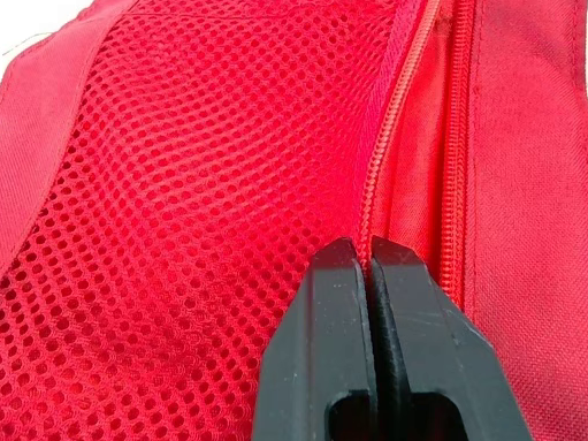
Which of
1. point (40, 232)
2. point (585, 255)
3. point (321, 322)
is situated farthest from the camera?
point (40, 232)

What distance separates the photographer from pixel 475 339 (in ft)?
0.20

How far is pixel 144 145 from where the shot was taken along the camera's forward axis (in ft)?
0.42

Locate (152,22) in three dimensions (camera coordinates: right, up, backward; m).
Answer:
(-0.047, 0.066, -0.150)

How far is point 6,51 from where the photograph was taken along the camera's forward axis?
0.17 m

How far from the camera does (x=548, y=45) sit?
0.391ft

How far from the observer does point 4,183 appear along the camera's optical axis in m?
0.13

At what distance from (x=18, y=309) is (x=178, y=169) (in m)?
0.05

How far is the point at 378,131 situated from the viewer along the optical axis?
0.344 ft

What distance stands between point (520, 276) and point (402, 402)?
0.05 metres

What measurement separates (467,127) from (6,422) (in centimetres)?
12.4

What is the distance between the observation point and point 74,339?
0.354 ft

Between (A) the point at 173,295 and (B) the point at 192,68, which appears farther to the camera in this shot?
(B) the point at 192,68

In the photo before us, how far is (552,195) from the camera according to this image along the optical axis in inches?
4.01

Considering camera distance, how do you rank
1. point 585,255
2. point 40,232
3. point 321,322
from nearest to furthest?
1. point 321,322
2. point 585,255
3. point 40,232

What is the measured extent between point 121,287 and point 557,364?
0.318 feet

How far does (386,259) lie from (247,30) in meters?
0.09

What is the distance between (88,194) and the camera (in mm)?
127

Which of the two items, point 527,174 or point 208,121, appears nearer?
point 527,174

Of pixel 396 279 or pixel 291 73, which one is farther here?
pixel 291 73

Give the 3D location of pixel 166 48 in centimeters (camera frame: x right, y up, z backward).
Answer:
(-4.0, 5.4, -14.3)

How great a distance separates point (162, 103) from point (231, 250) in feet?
0.18

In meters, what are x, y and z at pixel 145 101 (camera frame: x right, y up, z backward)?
(-0.044, 0.035, -0.136)
